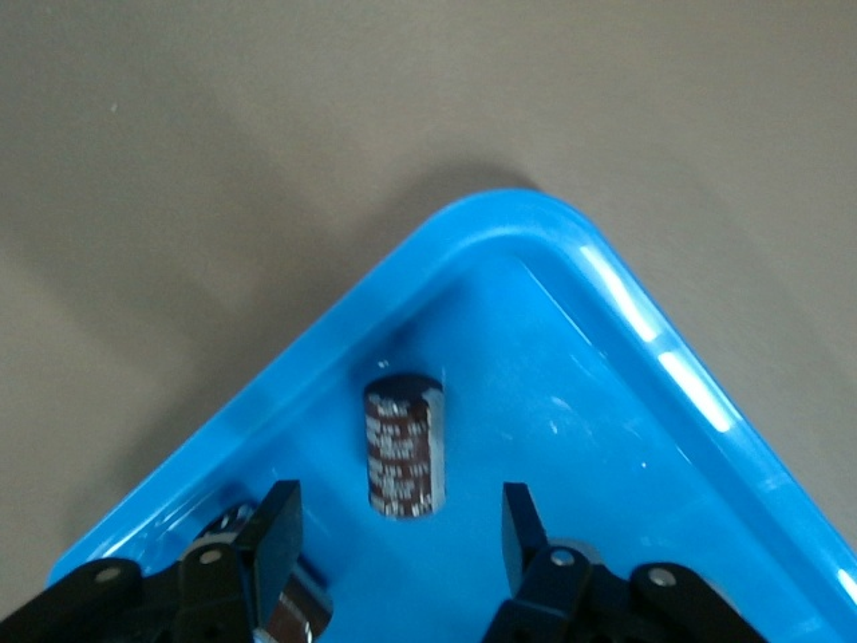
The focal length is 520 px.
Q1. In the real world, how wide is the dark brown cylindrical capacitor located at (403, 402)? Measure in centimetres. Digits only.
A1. 2.5

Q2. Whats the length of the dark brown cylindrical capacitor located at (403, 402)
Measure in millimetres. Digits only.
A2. 50

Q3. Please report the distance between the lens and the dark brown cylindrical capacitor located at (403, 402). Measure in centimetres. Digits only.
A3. 17.3

